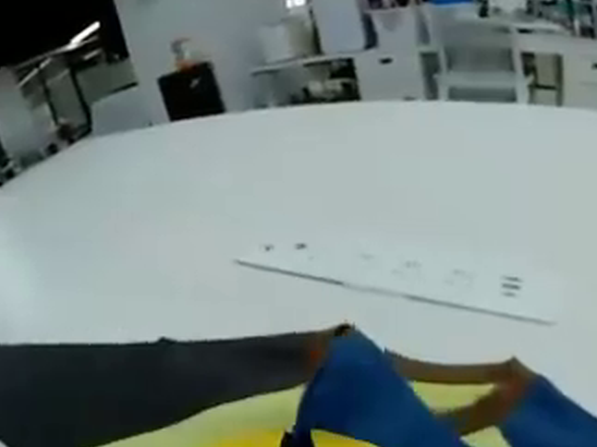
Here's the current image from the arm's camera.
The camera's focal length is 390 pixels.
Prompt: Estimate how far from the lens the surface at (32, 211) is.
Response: It's roughly 78.9 cm from the lens.

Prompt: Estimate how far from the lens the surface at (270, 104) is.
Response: It's roughly 284.5 cm from the lens.

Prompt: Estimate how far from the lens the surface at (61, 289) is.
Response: It's roughly 42.0 cm from the lens.

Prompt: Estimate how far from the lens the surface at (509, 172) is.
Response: It's roughly 41.3 cm from the lens.

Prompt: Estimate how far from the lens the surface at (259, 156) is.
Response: It's roughly 65.9 cm from the lens.

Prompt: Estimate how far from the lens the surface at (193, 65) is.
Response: It's roughly 252.6 cm from the lens.

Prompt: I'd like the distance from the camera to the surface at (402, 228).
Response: Depth: 36.8 cm.

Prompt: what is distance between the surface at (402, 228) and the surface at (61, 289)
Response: approx 40.4 cm

